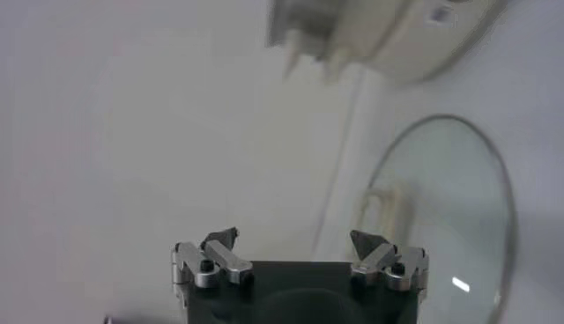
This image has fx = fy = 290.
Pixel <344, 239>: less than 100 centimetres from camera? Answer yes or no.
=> Yes.
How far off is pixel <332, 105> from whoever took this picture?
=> Around 70.8 centimetres.
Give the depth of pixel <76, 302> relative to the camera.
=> The depth is 71.2 centimetres.
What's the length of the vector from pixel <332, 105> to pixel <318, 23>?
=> Close to 40.7 centimetres.
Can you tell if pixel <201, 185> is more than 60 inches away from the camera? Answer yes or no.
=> No.
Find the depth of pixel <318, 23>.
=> Its depth is about 31.0 centimetres.
